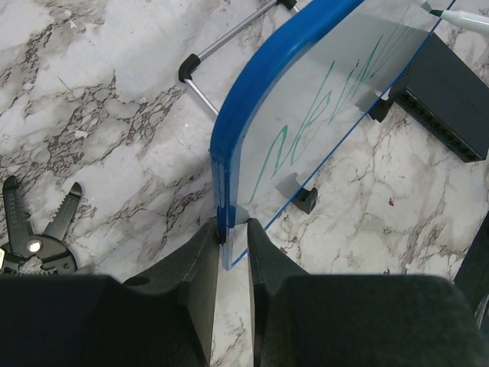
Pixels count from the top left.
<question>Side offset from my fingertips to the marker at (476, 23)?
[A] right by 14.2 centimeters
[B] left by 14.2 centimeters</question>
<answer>A</answer>
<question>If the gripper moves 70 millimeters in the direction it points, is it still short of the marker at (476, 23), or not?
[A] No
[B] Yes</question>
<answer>B</answer>
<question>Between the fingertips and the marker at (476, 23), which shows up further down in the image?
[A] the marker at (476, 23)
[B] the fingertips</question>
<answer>B</answer>
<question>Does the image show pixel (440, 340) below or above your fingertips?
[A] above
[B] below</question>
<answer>B</answer>
